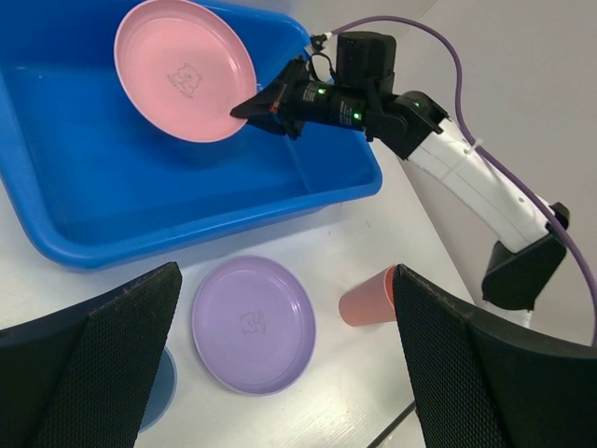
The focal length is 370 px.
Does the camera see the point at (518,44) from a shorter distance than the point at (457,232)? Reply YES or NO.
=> YES
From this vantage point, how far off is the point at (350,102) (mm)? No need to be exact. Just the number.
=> 474
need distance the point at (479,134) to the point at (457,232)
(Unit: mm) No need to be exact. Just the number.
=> 239
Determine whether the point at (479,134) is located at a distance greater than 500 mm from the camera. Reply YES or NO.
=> YES
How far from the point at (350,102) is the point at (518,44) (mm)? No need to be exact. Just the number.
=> 509
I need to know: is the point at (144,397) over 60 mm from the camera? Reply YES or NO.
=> YES
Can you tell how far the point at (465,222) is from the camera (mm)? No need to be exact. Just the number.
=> 889
